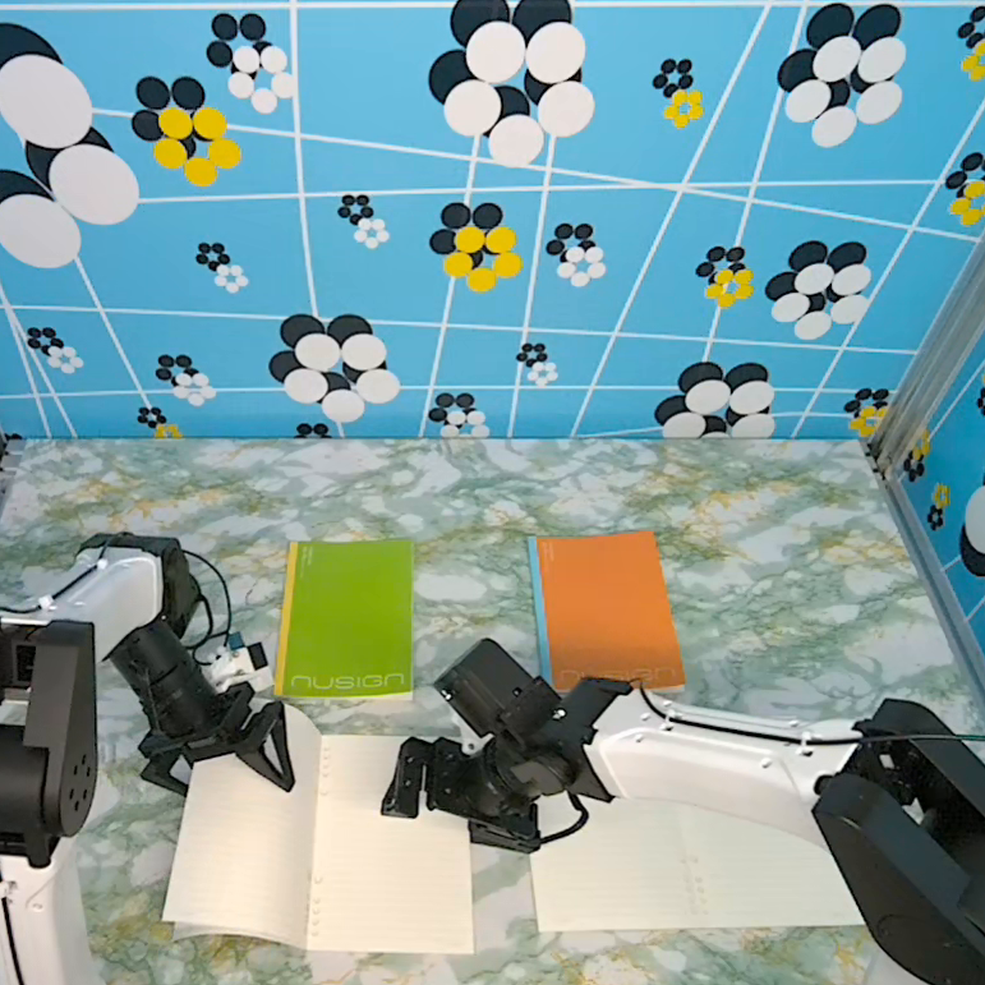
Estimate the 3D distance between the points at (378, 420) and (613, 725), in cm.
68.6
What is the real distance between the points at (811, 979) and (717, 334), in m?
0.709
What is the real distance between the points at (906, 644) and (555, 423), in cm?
48.7
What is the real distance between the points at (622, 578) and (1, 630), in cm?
72.7
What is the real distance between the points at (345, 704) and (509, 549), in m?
0.283
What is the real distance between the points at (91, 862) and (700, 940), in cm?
56.4
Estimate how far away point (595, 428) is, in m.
1.252
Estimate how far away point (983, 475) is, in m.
1.080
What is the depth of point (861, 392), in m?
1.206
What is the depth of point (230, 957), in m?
0.837
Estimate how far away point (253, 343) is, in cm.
115.1
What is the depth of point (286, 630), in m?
1.051
